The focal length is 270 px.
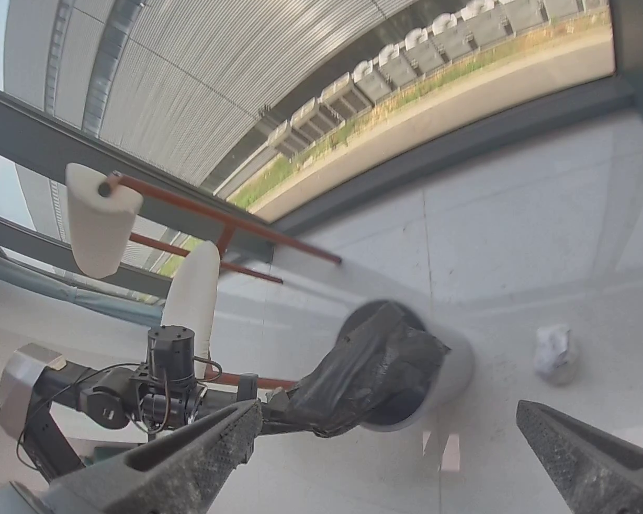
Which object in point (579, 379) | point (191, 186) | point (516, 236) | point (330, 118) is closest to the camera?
point (579, 379)

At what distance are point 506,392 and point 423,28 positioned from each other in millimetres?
831

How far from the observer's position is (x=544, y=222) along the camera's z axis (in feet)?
1.524

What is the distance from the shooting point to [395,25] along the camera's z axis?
0.515 meters

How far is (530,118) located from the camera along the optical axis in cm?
50.7

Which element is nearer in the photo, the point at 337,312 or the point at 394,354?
the point at 394,354

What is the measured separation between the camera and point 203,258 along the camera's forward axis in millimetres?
649

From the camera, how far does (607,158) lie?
14.87 inches

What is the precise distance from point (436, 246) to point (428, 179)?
22.7 cm

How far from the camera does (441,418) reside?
506 mm

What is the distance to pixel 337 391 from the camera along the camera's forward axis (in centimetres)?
31.8

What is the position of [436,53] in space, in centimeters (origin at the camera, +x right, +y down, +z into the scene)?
(24.0, -48.8, 51.6)

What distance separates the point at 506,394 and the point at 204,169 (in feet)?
3.894

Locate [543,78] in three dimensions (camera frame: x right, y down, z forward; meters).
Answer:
(0.506, -0.457, 0.449)

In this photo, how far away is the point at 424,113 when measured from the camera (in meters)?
0.655

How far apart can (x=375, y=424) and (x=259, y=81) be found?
832 mm

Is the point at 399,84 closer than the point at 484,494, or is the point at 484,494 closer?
the point at 484,494

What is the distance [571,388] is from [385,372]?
38.4 cm

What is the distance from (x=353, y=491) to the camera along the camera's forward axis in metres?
0.595

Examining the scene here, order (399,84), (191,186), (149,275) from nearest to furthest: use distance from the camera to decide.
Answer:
(399,84)
(191,186)
(149,275)

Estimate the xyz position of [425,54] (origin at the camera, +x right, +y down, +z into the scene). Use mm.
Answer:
(217, -487, 527)

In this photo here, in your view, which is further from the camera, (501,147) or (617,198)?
(501,147)

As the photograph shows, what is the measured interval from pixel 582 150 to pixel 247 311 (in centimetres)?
139.8
